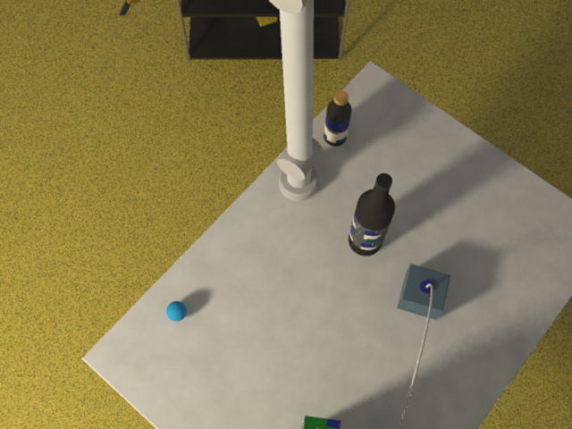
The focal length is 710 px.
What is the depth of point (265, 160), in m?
2.401
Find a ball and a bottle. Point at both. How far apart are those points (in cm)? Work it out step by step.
Ball: at (176, 311), depth ≈ 146.4 cm
Bottle: at (337, 120), depth ≈ 156.3 cm
Difference across the image ≈ 53.1 cm
Depth difference = 156.3 - 146.4 = 9.9 cm
Distance = sqrt(difference across the image^2 + depth difference^2) = sqrt(53.1^2 + 9.9^2) = 54.0 cm
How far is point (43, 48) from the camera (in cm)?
257.0
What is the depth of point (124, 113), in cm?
246.6
